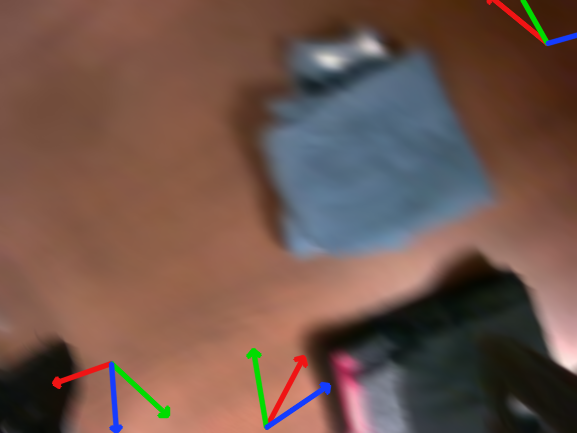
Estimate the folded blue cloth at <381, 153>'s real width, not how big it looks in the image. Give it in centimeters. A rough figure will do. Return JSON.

{"result_cm": 16}

